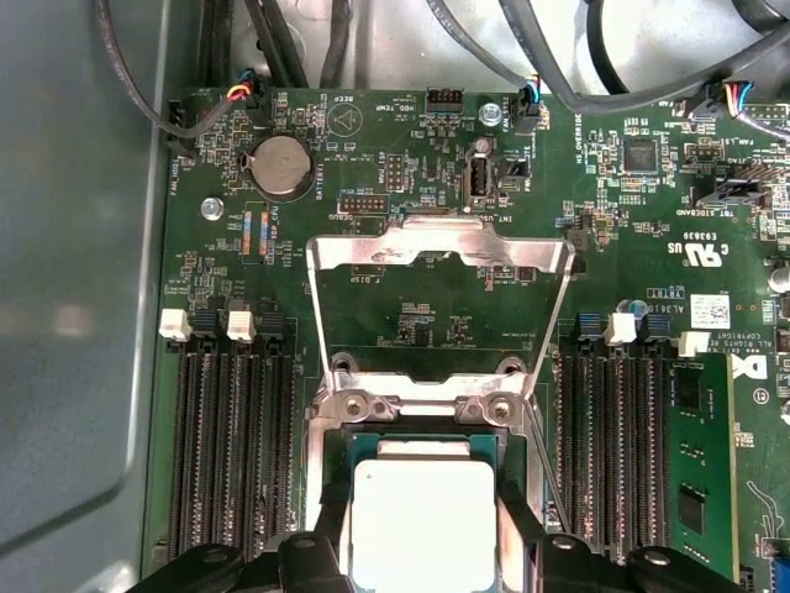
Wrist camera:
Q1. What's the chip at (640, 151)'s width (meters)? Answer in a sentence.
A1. The breadth of the chip at (640, 151) is about 0.011 meters.

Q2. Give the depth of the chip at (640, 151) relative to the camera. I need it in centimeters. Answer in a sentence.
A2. From the lens, the chip at (640, 151) is about 16.7 centimeters away.

